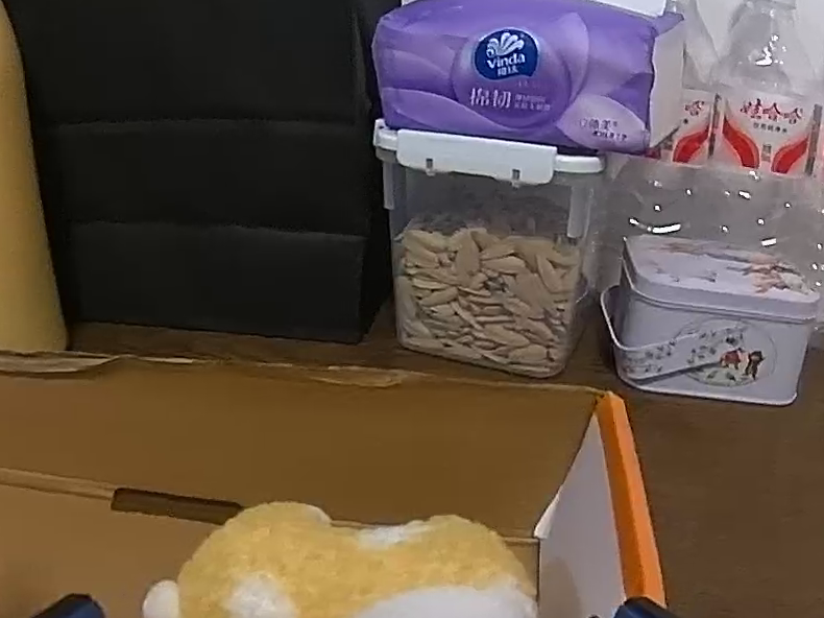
**Question:** I want the one farther from the camera, the plush toy at (274, 581) or the box at (494, 223).
[a] the plush toy
[b] the box
**Answer:** [b]

**Question:** Let me know whether the box at (494, 223) exceeds 200mm in width.
[a] No
[b] Yes
**Answer:** [a]

